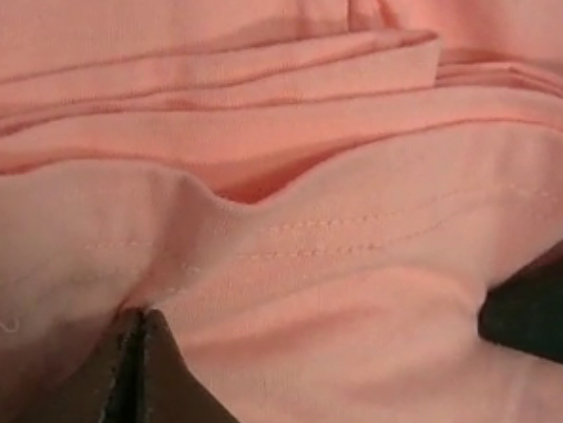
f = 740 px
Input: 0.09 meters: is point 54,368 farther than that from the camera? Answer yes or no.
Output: Yes.
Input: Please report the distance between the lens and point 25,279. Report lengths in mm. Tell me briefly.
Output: Relative to the camera, point 25,279 sits at a depth of 123 millimeters.
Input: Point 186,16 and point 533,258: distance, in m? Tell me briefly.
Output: Measured point to point, point 186,16 and point 533,258 are 0.125 meters apart.
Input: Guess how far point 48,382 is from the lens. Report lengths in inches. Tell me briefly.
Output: From where the picture was taken, point 48,382 is about 5.3 inches away.
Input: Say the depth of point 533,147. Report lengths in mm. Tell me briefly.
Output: Seen from the camera, point 533,147 lies at a depth of 195 millimeters.
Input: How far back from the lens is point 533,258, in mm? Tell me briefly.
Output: Point 533,258 has a depth from the camera of 214 millimeters.
